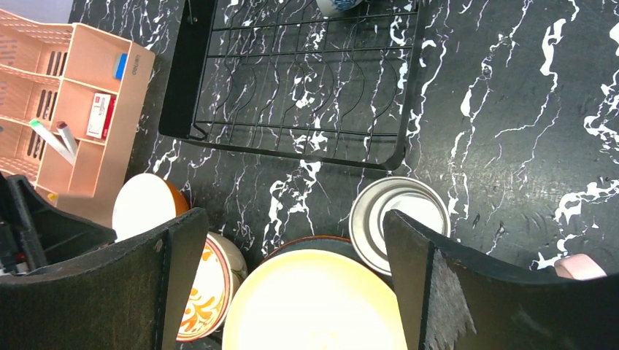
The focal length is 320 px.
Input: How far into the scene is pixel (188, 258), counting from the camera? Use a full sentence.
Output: The range from the camera to pixel (188, 258) is 12.6 centimetres.
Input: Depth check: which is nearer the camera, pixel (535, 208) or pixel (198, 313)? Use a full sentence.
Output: In this photo, of pixel (535, 208) and pixel (198, 313), the one closer to the camera is pixel (535, 208).
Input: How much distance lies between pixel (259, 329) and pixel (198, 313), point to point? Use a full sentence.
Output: The estimated distance from pixel (198, 313) to pixel (259, 329) is 8.8 centimetres.
